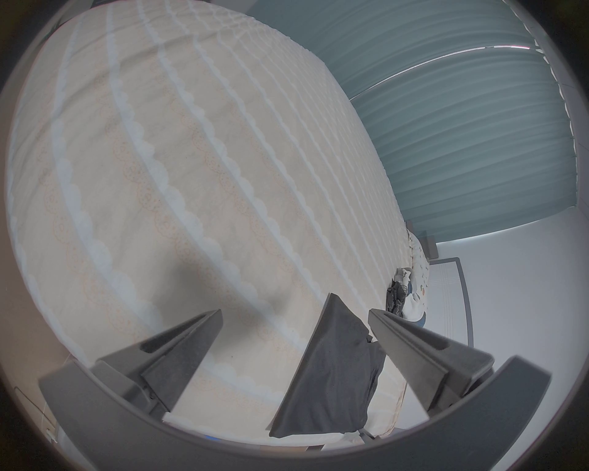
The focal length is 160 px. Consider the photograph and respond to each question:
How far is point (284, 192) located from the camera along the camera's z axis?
22.0 cm

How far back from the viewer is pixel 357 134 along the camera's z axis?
66.9cm

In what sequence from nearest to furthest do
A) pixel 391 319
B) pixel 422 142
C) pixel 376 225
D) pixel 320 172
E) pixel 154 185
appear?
1. pixel 391 319
2. pixel 154 185
3. pixel 320 172
4. pixel 376 225
5. pixel 422 142

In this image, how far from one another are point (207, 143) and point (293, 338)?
0.833 ft

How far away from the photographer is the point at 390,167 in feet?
4.25

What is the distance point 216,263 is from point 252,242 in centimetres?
4.5

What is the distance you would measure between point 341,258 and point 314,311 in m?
0.12

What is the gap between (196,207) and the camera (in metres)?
0.13

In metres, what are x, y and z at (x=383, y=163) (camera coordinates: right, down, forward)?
(0.843, -0.680, 1.298)

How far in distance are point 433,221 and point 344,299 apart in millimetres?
1764

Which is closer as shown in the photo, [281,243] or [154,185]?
[154,185]

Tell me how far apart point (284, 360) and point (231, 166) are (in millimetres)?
239

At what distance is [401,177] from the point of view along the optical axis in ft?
4.23

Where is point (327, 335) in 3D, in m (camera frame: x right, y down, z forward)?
(0.049, 0.146, 0.206)

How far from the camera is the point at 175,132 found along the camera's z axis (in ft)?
0.40

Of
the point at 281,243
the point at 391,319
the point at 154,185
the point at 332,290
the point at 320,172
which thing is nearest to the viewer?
the point at 391,319

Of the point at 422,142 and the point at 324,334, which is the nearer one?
the point at 324,334

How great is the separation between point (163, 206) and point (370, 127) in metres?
1.62

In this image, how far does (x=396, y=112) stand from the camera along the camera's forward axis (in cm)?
97.6

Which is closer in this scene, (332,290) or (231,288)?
(231,288)

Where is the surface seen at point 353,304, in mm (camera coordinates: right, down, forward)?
(125, 144, 305)

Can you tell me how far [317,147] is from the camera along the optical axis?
1.047 feet

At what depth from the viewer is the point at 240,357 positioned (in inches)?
5.11
